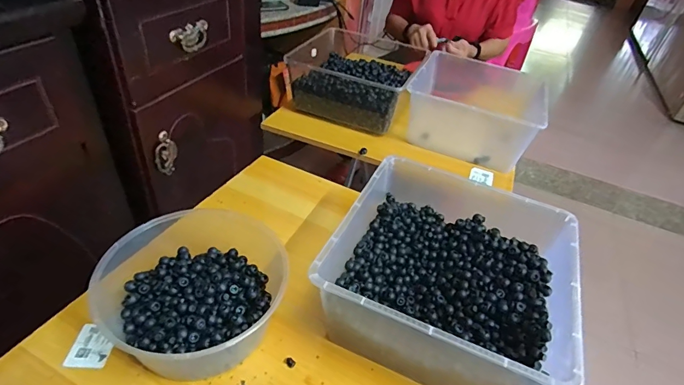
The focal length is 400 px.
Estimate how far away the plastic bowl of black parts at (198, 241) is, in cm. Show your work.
Edges: (87, 292), (285, 292)
Physical size ≈ 26.9 cm
Apparent size = 285 − 87 = 198 px
Depth = focal length × physical size / apparent size = 400 × 26.9 / 198 = 54.3 cm
